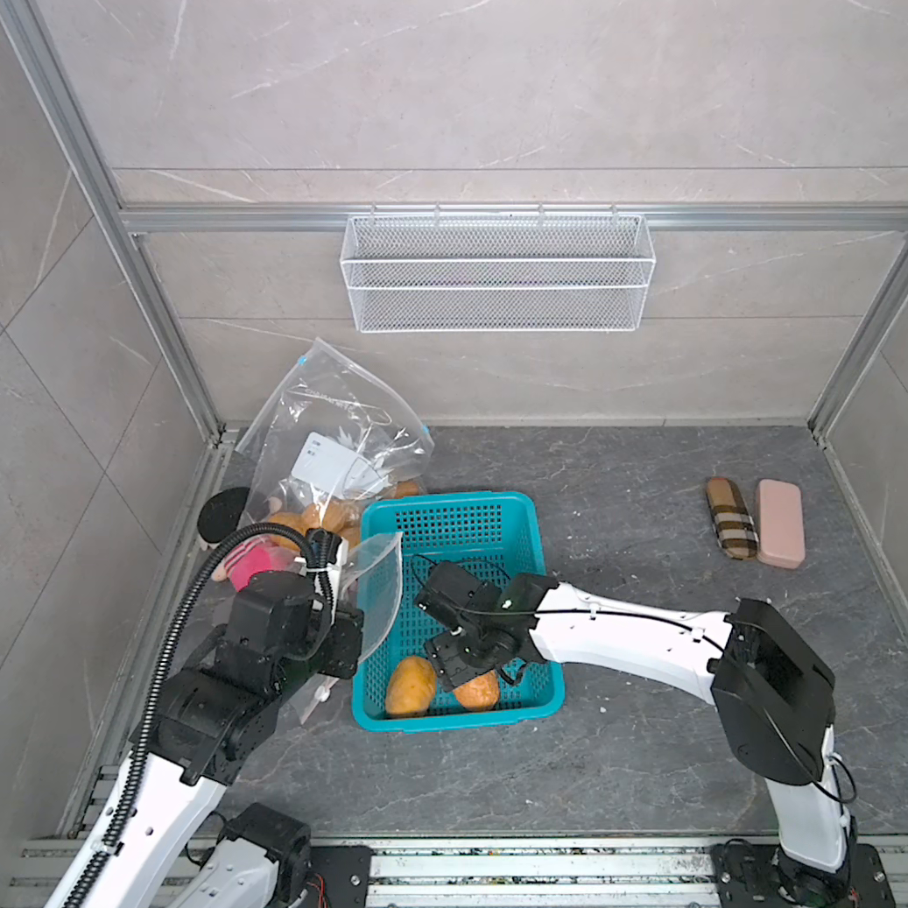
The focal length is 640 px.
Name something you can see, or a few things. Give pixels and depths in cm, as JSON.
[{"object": "pink rectangular box", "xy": [781, 544], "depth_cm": 103.1}, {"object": "brown cylindrical bottle", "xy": [735, 527], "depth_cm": 104.8}]
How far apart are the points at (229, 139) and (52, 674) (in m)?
0.739
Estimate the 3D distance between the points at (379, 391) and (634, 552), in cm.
48.9
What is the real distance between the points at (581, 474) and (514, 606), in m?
0.570
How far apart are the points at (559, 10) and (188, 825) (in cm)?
90.1
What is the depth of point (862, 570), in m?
1.034
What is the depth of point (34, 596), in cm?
79.8
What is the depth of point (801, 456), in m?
1.202
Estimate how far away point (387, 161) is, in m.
0.888
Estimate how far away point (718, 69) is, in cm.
80.0
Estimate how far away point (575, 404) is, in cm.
124.1
